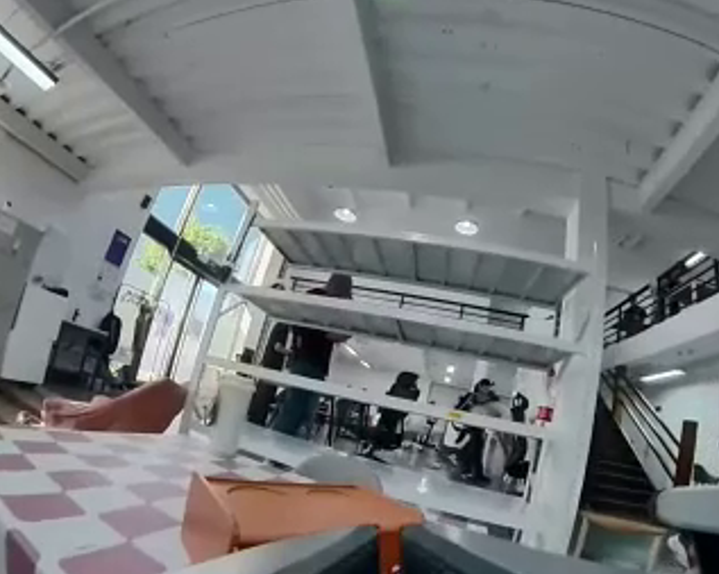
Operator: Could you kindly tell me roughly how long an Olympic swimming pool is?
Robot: 50 metres
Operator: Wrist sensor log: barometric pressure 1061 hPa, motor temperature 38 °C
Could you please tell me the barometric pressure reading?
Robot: 1061 hPa
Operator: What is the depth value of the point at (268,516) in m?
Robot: The depth of the point at (268,516) is 0.27 metres.
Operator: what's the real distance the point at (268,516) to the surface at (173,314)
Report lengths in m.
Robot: Straight-line distance, the point at (268,516) to the surface at (173,314): 6.40 metres.
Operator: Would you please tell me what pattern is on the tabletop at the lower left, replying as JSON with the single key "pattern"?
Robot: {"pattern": "checkered"}
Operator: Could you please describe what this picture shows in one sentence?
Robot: It shows a bright indoor workspace with a white shelving unit behind a table, an orange object in the foreground, people and chairs in the background, and a staircase on the right.
